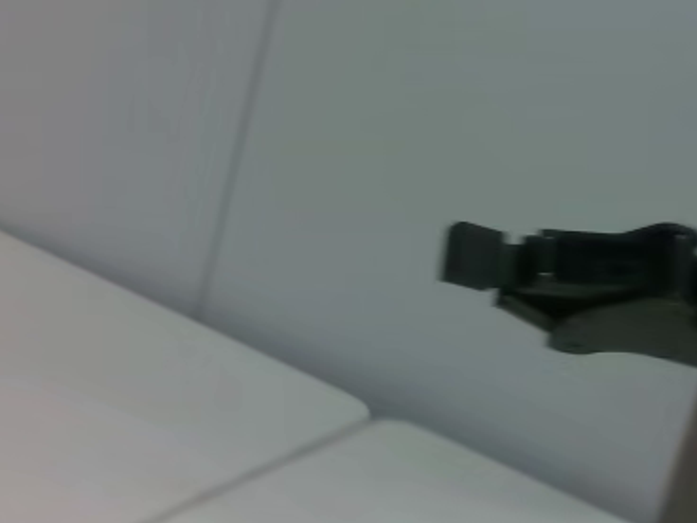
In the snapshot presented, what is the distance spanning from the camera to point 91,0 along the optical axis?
36.90 inches

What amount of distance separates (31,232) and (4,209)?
0.034 metres

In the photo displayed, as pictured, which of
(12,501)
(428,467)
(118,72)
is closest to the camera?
(12,501)

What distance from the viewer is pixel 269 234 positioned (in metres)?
0.887

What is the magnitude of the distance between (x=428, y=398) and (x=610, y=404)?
13.3 centimetres

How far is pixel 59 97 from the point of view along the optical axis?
964 mm

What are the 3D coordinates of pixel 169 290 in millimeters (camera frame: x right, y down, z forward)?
(-144, 24, 937)

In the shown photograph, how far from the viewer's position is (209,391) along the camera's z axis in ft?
2.569

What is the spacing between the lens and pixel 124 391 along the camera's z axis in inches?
29.39

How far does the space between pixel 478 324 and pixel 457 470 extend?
0.110 meters

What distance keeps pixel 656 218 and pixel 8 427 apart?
419 mm

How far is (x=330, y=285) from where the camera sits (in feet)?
2.843

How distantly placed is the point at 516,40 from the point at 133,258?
36.7 cm

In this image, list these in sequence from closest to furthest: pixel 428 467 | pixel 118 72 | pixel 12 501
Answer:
pixel 12 501, pixel 428 467, pixel 118 72

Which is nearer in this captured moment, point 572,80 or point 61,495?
point 61,495

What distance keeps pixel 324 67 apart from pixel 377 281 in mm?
163

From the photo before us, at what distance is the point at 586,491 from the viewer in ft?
2.599

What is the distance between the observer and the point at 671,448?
0.764m

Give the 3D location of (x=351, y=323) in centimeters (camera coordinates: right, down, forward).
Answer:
(0.2, 4.6, 86.1)

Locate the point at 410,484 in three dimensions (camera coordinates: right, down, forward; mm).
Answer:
(38, 138, 720)

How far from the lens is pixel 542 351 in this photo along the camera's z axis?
0.796 meters

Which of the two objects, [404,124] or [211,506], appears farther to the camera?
[404,124]

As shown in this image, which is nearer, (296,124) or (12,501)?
(12,501)
